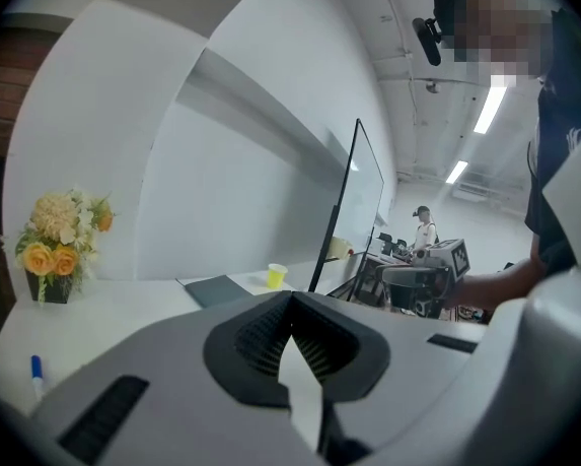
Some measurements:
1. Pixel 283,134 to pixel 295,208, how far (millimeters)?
Close to 473 mm.
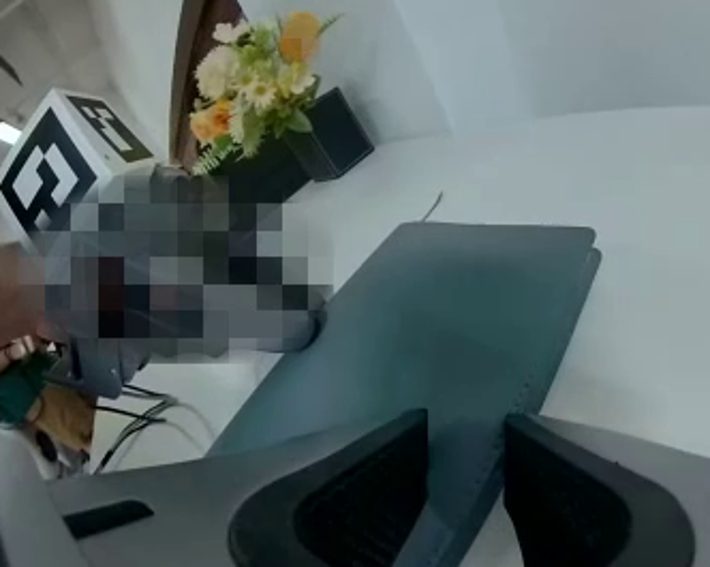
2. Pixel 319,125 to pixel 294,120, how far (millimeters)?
Close to 80 mm.
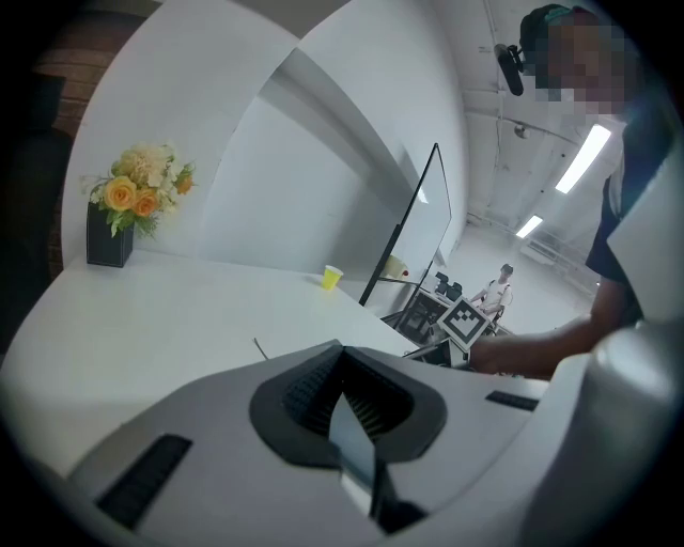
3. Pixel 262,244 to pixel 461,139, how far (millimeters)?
Close to 2534 mm.
